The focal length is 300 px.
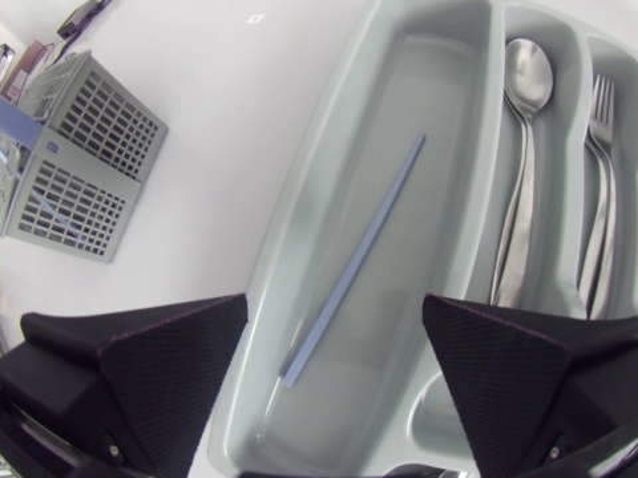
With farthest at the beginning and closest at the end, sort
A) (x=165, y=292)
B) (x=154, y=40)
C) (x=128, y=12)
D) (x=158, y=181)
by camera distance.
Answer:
(x=128, y=12) → (x=154, y=40) → (x=158, y=181) → (x=165, y=292)

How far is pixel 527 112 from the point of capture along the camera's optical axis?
0.513 ft

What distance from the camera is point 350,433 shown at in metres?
0.151

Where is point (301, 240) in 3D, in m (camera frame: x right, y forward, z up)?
(-0.009, 0.155, -0.001)

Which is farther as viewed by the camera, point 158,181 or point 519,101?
point 158,181

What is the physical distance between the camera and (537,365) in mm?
44

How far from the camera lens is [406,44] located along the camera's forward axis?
19.9 centimetres

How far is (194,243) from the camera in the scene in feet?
0.691

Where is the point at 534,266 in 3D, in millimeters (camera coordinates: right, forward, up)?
(122, 140, -17)

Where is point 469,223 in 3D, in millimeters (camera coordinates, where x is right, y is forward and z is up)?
(63, 115, 6)

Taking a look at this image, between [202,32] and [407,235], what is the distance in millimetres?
339

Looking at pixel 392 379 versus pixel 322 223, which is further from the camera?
pixel 322 223

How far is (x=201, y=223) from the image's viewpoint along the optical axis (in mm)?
213

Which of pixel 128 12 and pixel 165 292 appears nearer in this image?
pixel 165 292

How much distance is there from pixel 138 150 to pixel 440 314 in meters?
0.257

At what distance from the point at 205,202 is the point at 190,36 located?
0.822 ft

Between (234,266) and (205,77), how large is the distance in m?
0.197

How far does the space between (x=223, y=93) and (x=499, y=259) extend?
0.255 meters

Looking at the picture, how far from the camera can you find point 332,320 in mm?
170

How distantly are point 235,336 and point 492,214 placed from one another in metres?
0.151

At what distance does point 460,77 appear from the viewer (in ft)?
0.599

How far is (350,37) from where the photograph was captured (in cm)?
15.0

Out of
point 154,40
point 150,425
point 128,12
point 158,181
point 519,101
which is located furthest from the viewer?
point 128,12
